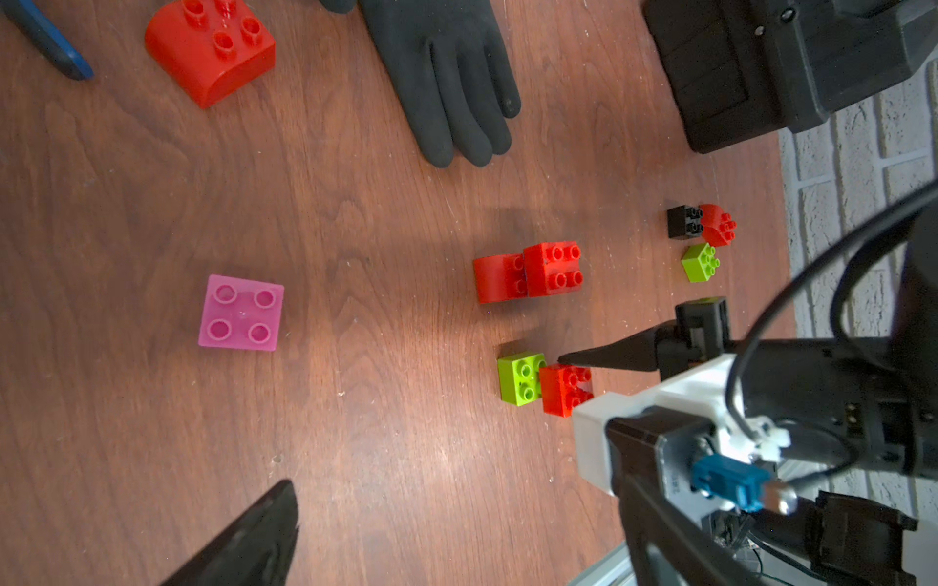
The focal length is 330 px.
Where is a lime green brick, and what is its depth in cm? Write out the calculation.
Location: (701, 261)
Opposite edges: (694, 245), (706, 280)
Span in pixels = sqrt((706 - 694)^2 + (280 - 245)^2) = 37 px
Actual span: about 4.2 cm
Depth = focal length * actual span / span in pixels = 330 * 4.2 / 37 = 37.5 cm
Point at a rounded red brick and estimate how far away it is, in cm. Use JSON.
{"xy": [211, 48], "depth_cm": 15.8}
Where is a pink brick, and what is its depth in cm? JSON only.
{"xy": [241, 313], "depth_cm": 16.0}
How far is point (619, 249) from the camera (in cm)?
34.1
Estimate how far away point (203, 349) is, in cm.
16.8
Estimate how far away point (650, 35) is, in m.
0.387
